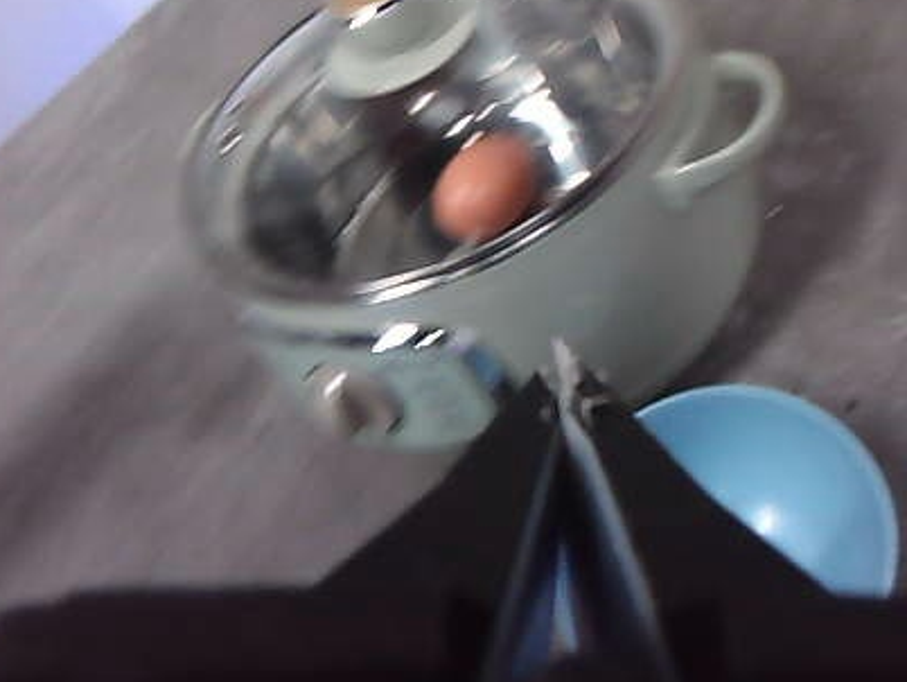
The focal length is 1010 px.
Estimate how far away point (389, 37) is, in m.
0.41
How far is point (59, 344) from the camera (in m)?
0.65
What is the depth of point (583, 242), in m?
0.38
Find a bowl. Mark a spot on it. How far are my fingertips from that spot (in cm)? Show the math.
Where the fingertips would meet: at (565, 394), depth ≈ 13.4 cm
Bowl: at (786, 484), depth ≈ 38.6 cm
Ahead = object depth − fingertip depth = 38.6 − 13.4 = 25.2 cm
Right of the fingertips ≈ 8.3 cm
Down from the fingertips ≈ 8.3 cm
Straight-line distance = √(ahead² + right² + down²) = √(25.2² + 8.3² + 8.3²) = 27.8 cm
